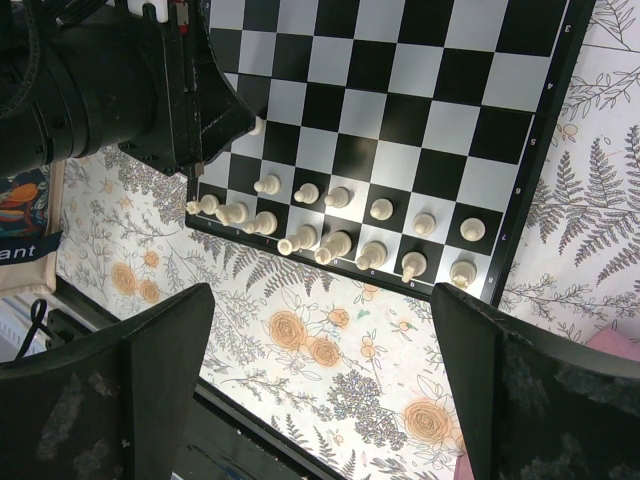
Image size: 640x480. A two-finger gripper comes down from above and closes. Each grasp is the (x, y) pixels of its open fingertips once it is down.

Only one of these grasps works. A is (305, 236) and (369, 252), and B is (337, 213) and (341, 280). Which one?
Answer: B

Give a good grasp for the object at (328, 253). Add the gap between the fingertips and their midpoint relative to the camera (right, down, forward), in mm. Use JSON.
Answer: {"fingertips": [[319, 243], [353, 249]], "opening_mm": 28, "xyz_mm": [9, 2, 304]}

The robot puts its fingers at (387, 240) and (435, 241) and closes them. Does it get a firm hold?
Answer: No

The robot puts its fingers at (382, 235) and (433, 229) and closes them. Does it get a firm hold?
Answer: No

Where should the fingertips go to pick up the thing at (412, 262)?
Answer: [[393, 265], [430, 264]]

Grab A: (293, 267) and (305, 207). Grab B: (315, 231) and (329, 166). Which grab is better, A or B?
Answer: A

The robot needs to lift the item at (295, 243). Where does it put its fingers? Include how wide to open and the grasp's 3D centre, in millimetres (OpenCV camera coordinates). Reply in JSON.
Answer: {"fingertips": [[298, 206], [307, 271]], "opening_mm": 53, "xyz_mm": [-17, -4, 315]}

